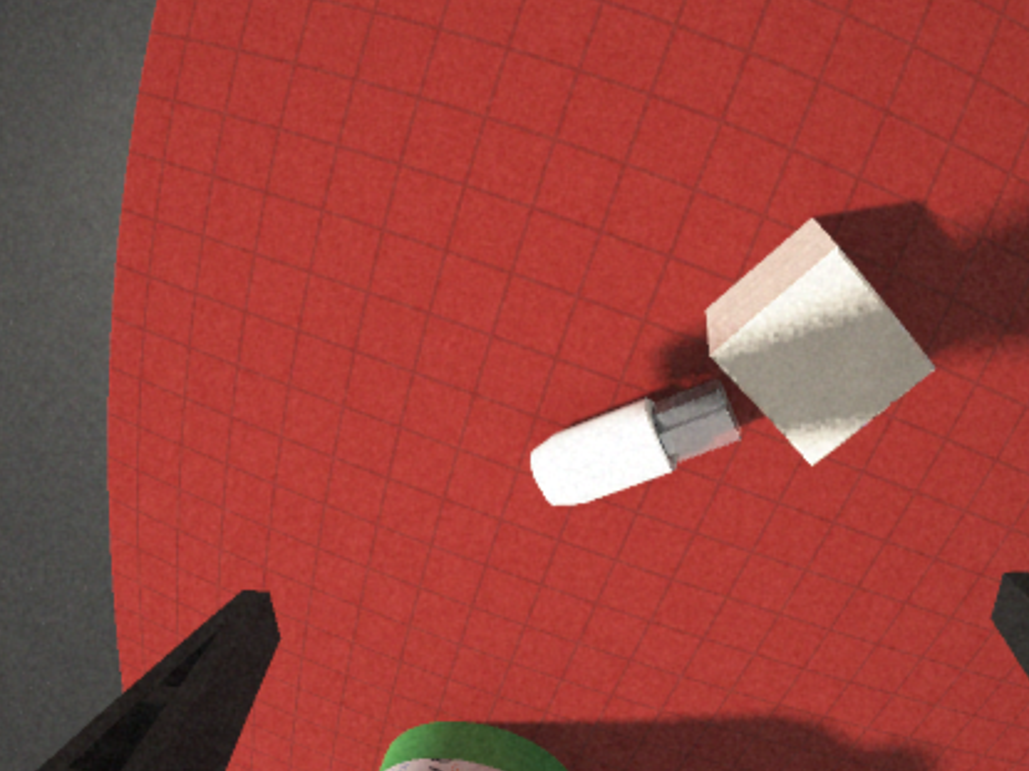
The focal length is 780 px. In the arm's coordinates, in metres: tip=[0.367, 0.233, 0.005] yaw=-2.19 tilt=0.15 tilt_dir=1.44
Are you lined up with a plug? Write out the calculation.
Plug: pixel (633, 444)
Spot straight below the gripper: (663, 445)
Gap right in the picture ≈ -0.006 m
Gap up in the picture ≈ 0.000 m
Picture right, in the arm's axes = (cos(yaw), sin(yaw)) = (cos(-2.19), sin(-2.19)) = (-0.580, -0.814)
Picture up, in the arm's axes = (-sin(yaw), cos(yaw)) = (0.814, -0.580)
Move = gap right × picture right + gap up × picture up = -0.006 × (-0.580, -0.814) + 0.000 × (0.814, -0.580) = (0.003, 0.005) m
Target = tip + move = (0.367, 0.233) + (0.003, 0.005) = (0.370, 0.238) m
Length of the move = √(0.003² + 0.005²) = 0.006 m
Lined up (within 0.02 m)? 0.006 < 0.02, so yes
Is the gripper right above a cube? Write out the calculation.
Cube: pixel (814, 343)
Spot straight below the gripper: (663, 445)
Gap right in the picture ≈ 0.025 m
Gap up in the picture ≈ 0.029 m
Picture right, in the arm's axes = (cos(yaw), sin(yaw)) = (cos(-2.19), sin(-2.19)) = (-0.580, -0.814)
Picture up, in the arm's axes = (-sin(yaw), cos(yaw)) = (0.814, -0.580)
Move = gap right × picture right + gap up × picture up = 0.025 × (-0.580, -0.814) + 0.029 × (0.814, -0.580) = (0.009, -0.037) m
Target = tip + move = (0.367, 0.233) + (0.009, -0.037) = (0.376, 0.196) m
Length of the move = √(0.009² + (-0.037)²) = 0.038 m
Lined up (within 0.02 m)? 0.038 ≥ 0.02, so no
